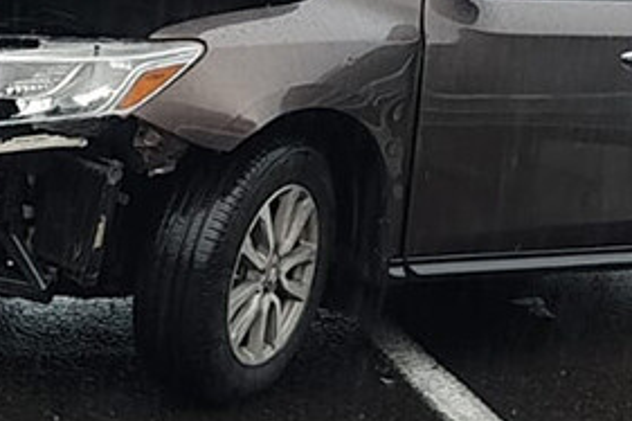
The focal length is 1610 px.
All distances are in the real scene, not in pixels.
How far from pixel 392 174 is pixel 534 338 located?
1238 millimetres

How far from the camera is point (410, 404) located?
487 centimetres

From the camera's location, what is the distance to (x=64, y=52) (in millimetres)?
4231

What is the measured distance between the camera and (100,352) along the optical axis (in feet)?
16.0

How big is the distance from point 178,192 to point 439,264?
1.01 m

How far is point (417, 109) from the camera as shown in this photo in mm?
4822

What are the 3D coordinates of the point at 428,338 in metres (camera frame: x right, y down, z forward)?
(0.38, 0.44, 5.55)

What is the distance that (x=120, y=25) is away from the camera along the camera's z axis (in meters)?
4.39

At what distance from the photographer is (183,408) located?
4542 mm

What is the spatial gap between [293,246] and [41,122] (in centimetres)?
89

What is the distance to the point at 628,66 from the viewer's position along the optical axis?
536 cm

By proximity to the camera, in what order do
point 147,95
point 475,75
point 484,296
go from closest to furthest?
point 147,95 < point 475,75 < point 484,296

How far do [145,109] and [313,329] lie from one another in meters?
1.52

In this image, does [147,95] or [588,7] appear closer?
[147,95]

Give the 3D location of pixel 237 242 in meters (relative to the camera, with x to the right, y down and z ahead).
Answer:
(-0.21, 0.09, 4.35)

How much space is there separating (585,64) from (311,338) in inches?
49.5

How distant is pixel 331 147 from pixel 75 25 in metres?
0.88

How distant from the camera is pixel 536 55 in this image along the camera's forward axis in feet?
16.7

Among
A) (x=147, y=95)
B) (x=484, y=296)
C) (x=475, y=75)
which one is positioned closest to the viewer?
(x=147, y=95)

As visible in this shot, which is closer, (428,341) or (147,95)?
(147,95)

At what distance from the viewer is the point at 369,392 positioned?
16.2 feet

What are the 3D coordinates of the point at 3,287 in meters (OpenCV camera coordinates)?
(-0.84, 0.21, 4.30)
